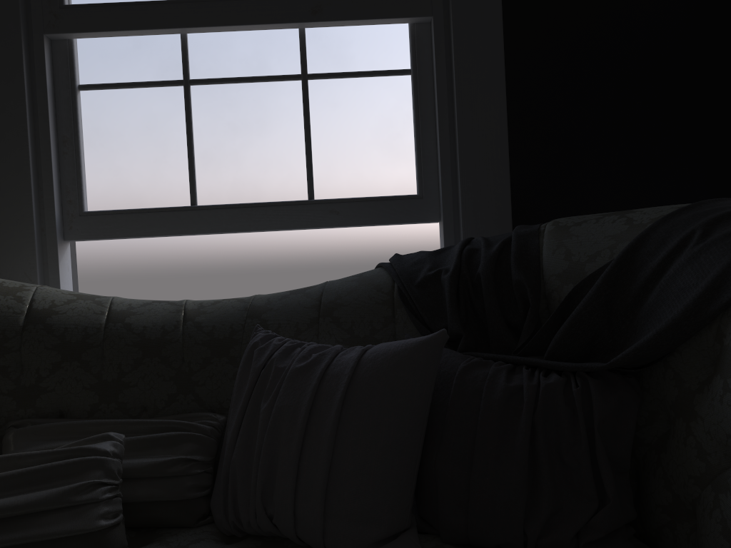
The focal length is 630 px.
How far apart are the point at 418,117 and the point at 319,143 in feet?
1.22

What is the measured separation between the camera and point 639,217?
146 cm

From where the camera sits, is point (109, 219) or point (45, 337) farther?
point (109, 219)

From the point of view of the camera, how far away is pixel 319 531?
1.23 m

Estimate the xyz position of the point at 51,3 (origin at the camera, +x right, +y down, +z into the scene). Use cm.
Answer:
(-109, -99, 221)

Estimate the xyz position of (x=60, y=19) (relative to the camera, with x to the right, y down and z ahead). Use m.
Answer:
(-1.06, -0.93, 2.21)

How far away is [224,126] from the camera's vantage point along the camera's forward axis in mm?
2307

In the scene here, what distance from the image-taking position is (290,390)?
1.37 m

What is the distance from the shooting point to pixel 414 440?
131 cm

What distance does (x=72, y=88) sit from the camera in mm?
2270

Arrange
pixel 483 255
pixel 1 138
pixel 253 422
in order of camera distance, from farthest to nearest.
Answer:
pixel 1 138 > pixel 483 255 > pixel 253 422

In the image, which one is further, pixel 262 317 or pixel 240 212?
pixel 240 212

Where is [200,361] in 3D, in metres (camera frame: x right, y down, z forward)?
(-0.44, 0.20, 1.68)

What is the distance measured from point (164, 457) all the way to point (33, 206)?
1205 millimetres

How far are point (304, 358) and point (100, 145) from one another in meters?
1.38

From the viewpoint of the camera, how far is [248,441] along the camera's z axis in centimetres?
140

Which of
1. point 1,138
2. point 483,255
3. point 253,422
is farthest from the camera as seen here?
point 1,138

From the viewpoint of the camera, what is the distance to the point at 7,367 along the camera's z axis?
5.39 feet

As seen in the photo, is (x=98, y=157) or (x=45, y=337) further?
(x=98, y=157)

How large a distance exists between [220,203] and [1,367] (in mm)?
943

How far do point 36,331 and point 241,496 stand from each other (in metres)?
0.77

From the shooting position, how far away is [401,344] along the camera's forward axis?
53.5 inches

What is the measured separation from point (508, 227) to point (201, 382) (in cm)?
118
